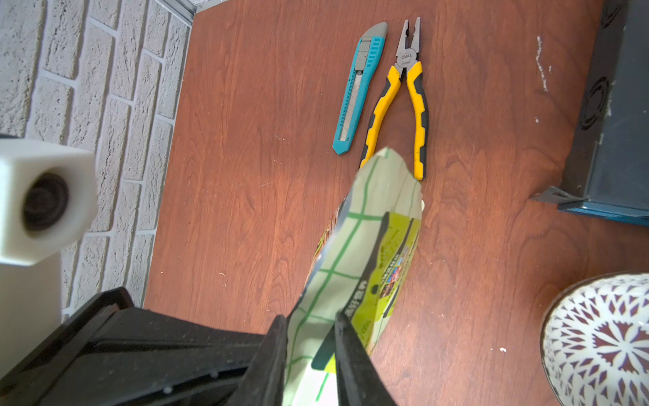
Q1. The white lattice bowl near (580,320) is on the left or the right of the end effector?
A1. Right

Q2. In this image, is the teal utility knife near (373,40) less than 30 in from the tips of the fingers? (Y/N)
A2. Y

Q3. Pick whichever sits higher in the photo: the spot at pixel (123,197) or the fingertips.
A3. The spot at pixel (123,197)

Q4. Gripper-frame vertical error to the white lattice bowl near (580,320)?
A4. Down 1.9 in

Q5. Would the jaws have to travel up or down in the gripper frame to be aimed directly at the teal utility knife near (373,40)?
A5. Up

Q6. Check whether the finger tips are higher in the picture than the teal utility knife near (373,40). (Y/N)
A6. N

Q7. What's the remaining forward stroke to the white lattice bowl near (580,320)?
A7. 1.6 in

